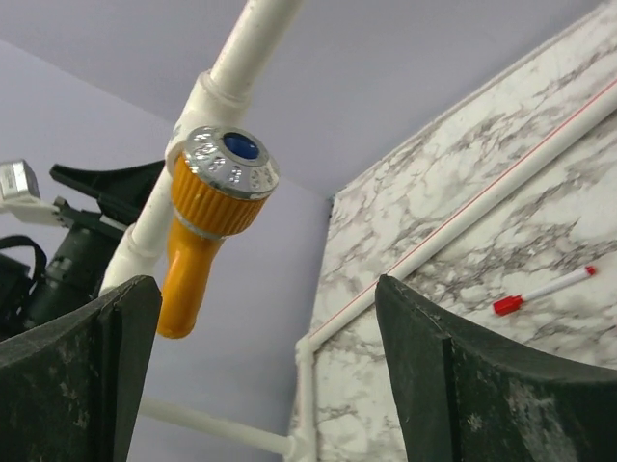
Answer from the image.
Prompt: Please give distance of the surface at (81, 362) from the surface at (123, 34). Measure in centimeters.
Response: About 77.9 centimeters.

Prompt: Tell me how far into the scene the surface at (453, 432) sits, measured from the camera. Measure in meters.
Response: About 0.086 meters.

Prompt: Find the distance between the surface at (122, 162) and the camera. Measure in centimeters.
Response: About 80.9 centimeters.

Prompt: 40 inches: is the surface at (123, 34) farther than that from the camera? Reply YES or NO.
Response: NO.

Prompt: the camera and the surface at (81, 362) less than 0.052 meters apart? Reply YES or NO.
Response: NO.

